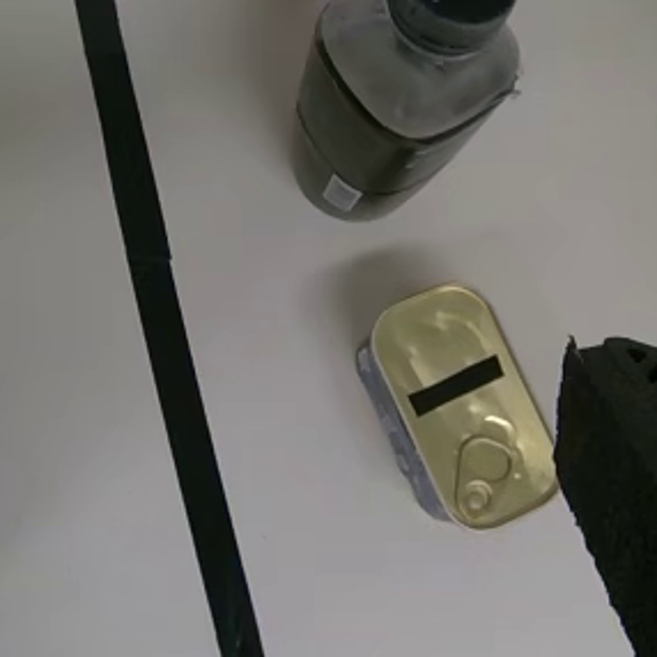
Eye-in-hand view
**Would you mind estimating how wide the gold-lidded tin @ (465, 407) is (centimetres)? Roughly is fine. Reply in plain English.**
Edge to edge, the gold-lidded tin @ (465, 407) spans 6 cm.

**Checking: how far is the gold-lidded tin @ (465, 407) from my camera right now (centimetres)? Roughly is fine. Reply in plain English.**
Relative to the camera, the gold-lidded tin @ (465, 407) sits at a depth of 38 cm.

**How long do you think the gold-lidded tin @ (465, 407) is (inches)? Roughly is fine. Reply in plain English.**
Based on the photo, the length of the gold-lidded tin @ (465, 407) is estimated at 4 in.

